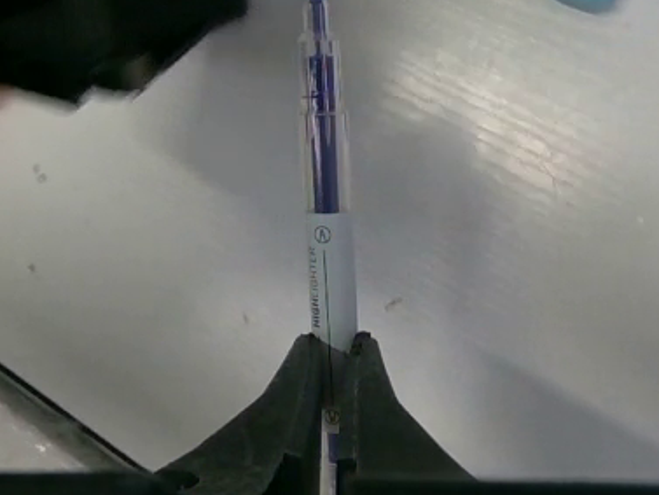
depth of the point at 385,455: 8 centimetres.
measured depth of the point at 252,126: 26 centimetres.
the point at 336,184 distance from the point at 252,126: 13 centimetres.
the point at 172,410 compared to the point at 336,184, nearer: The point at 336,184.
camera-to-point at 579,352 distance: 21 centimetres.
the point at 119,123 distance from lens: 28 centimetres.
